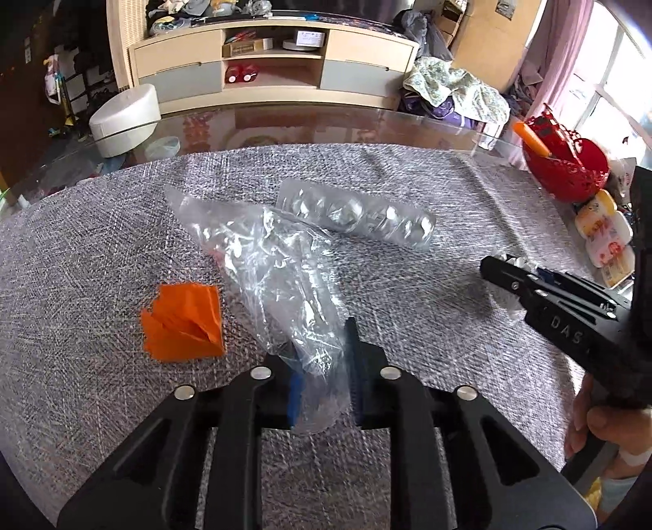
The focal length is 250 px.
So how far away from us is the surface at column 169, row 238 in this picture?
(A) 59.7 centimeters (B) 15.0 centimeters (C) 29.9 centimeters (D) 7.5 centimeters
B
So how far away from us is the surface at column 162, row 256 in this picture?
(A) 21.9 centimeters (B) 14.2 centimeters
B
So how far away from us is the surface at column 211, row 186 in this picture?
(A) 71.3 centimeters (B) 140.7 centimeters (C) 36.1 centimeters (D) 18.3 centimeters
D
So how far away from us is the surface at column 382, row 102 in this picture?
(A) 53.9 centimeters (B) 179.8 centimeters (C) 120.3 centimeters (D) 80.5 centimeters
C
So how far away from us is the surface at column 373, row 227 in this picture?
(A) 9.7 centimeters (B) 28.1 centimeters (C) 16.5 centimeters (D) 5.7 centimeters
C
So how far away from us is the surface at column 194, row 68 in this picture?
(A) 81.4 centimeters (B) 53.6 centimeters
A
